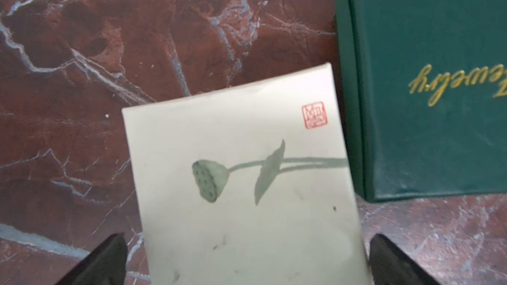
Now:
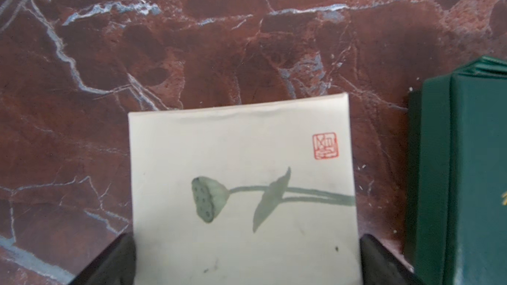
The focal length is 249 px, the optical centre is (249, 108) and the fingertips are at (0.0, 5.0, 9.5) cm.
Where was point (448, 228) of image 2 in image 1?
[362, 125]
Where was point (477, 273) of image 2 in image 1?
[393, 163]
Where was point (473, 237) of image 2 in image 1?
[385, 130]
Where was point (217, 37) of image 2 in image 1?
out of view
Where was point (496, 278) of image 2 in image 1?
[411, 164]
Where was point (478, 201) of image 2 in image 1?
[385, 94]
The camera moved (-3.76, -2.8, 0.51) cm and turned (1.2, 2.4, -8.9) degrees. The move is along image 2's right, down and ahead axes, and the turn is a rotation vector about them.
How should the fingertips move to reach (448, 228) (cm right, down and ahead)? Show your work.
Same point in image 1: (362, 125)
Lens distortion: small
Without the rotation = (362, 125) rotated by (-1.2, -2.4, 8.9) degrees = (346, 146)
Disparity in x = 346 - 448 = -102 px
Pixels from centre = 346 - 249 = 97 px
Depth = (focal length * move right - pixels from centre * move ahead) / disparity = (249 * (-3.76) - 97 * 0.51) / (-102) = (-936.24 - 49.47) / (-102) = -985.71 / (-102) = 9.7 cm
Right of the camera: about 7.8 cm
Down from the camera: about 4.4 cm
From the fingertips = (right, down, depth) - fingertips = (7.8, 4.4, 9.7) - (0.0, 5.0, 9.5) = (7.8, -0.6, 0.2) cm
Between the fingers? no
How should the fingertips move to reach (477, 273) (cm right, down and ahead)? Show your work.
Same point in image 1: (393, 163)
Lens distortion: small
Without the rotation = (393, 163) rotated by (-1.2, -2.4, 8.9) degrees = (370, 188)
Disparity in x = 370 - 477 = -107 px
Pixels from centre = 370 - 249 = 121 px
Depth = (focal length * move right - pixels from centre * move ahead) / disparity = (249 * (-3.76) - 121 * 0.51) / (-107) = (-936.24 - 61.71) / (-107) = -997.95 / (-107) = 9.3 cm
Right of the camera: about 8.6 cm
Down from the camera: about 5.8 cm
From the fingertips = (right, down, depth) - fingertips = (8.6, 5.8, 9.3) - (0.0, 5.0, 9.5) = (8.6, 0.8, -0.2) cm
Between the fingers? no
